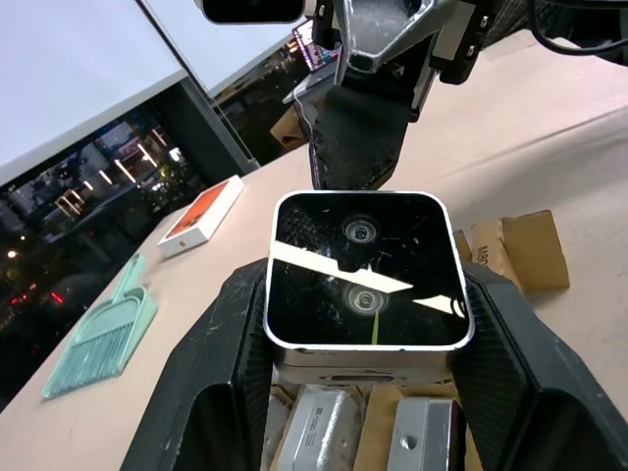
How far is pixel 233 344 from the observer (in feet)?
0.219

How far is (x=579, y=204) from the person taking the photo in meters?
0.263

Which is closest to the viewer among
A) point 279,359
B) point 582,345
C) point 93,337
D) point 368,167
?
point 279,359

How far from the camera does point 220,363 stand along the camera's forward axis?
6.3 centimetres

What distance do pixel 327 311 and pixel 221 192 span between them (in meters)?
0.647

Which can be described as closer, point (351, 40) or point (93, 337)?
point (351, 40)

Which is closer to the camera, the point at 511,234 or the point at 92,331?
the point at 511,234

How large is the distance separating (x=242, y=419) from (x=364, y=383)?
0.032 metres

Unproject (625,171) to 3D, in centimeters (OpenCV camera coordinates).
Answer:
(21.6, -4.6, 26.4)

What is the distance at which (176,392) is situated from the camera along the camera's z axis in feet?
0.200

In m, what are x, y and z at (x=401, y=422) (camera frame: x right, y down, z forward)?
(0.039, 0.085, 0.173)

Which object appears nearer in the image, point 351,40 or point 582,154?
point 351,40

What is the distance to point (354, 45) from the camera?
9.7 cm

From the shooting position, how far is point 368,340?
0.075 m

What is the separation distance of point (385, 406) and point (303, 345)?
5.48 inches

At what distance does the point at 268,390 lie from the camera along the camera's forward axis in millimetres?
78

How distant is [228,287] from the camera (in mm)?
86

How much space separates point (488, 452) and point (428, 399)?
11.4cm

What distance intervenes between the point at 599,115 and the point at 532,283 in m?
0.209

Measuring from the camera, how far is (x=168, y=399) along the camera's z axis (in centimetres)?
6.0

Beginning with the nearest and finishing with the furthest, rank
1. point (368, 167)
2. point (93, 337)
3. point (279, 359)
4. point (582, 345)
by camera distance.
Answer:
point (279, 359) < point (368, 167) < point (582, 345) < point (93, 337)

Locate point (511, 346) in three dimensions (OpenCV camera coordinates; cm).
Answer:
(3.4, 1.9, 6.5)

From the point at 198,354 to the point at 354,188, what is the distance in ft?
0.302
